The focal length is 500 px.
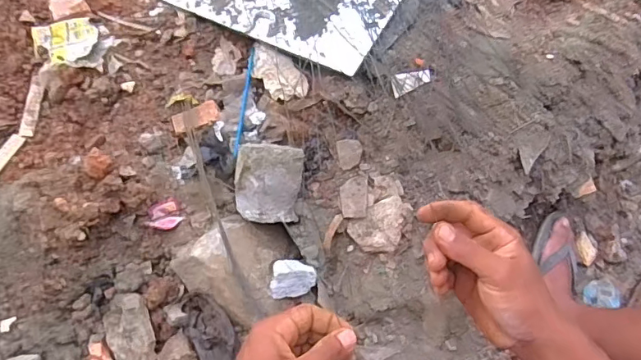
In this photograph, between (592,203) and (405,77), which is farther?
(592,203)

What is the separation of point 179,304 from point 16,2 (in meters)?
0.74

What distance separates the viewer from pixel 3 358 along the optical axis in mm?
859

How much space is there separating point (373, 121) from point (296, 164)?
158 mm

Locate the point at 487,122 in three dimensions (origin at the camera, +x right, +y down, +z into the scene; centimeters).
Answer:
(28.0, -9.6, 81.1)

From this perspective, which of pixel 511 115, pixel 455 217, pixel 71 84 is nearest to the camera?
pixel 455 217

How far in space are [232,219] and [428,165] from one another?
35.7cm

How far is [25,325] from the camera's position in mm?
867

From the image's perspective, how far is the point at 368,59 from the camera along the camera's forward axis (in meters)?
0.88

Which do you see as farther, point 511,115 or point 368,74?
point 368,74

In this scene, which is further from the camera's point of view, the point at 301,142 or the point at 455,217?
the point at 301,142

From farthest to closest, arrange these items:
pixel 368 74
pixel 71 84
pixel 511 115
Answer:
1. pixel 71 84
2. pixel 368 74
3. pixel 511 115

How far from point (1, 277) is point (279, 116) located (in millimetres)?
534

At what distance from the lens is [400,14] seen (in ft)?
2.92

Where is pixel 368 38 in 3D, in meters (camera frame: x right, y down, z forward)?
(0.088, -0.252, 0.884)

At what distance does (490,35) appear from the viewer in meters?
0.84

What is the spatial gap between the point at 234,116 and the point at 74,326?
17.16 inches

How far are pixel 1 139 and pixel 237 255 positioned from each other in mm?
479

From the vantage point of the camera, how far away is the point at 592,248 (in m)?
0.99

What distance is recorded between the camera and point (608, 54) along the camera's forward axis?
0.84 metres

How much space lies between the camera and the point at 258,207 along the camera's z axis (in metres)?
0.87

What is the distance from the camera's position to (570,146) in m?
0.83

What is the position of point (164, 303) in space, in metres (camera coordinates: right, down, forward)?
(-0.256, 0.207, 0.874)
